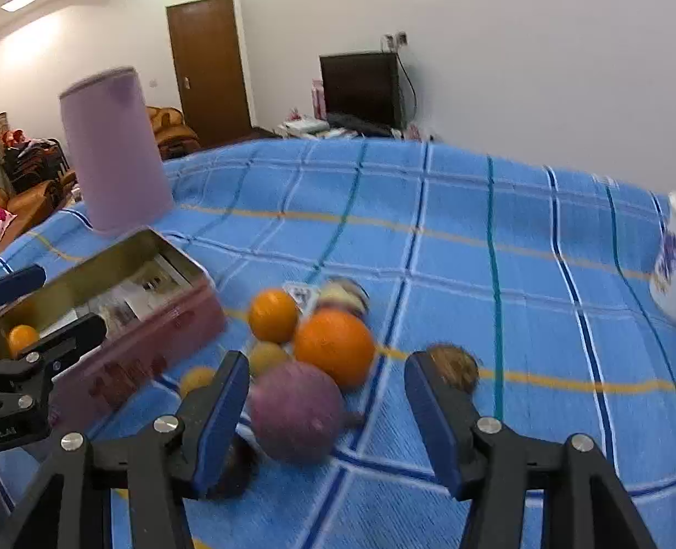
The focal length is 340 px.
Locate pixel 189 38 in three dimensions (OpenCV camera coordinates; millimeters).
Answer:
(-1822, -2939, 3126)

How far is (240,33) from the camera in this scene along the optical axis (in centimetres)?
340.6

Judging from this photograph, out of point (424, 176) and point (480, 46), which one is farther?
point (480, 46)

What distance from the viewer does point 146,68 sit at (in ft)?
10.00

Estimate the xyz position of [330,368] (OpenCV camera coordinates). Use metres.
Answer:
(-0.004, 0.050, 0.174)

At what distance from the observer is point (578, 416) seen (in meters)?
0.15

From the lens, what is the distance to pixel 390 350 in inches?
8.39

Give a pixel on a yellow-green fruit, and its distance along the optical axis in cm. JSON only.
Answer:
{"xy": [265, 357], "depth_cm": 19.5}

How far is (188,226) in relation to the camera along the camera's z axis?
0.39m

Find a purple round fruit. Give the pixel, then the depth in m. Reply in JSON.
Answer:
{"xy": [297, 412], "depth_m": 0.136}

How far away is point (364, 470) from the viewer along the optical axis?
148 mm

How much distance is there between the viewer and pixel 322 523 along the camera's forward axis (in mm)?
125

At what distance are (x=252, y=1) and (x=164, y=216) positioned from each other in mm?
3946

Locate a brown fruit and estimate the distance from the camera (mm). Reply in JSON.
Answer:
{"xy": [456, 364], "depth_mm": 177}

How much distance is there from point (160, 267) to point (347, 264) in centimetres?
18.8

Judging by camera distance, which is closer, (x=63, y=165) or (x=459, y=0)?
(x=459, y=0)

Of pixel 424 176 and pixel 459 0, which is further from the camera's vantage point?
pixel 459 0

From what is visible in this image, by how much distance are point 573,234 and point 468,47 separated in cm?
136.0

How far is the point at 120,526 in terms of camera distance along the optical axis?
0.373 feet

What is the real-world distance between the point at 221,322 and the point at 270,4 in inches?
141.11
